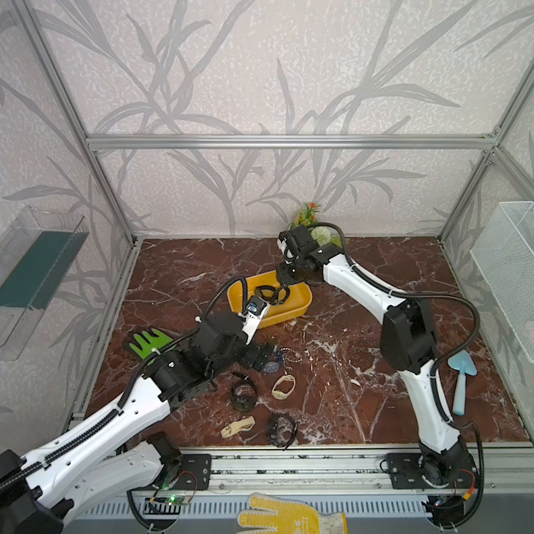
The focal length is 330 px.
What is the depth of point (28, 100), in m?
0.768
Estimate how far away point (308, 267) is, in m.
0.731
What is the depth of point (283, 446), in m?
0.783
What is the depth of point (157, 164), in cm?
103.9
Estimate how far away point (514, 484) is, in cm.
73.9
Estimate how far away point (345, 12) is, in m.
0.745
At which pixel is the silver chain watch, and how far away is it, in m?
(292, 356), 0.926 m
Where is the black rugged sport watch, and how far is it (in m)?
(281, 430), 0.811 m
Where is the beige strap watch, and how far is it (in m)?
(285, 383), 0.883 m
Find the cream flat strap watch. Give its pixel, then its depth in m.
(232, 430), 0.782 m
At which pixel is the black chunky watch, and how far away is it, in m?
(243, 392), 0.873 m
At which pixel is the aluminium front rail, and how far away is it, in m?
(531, 470), 0.765 m
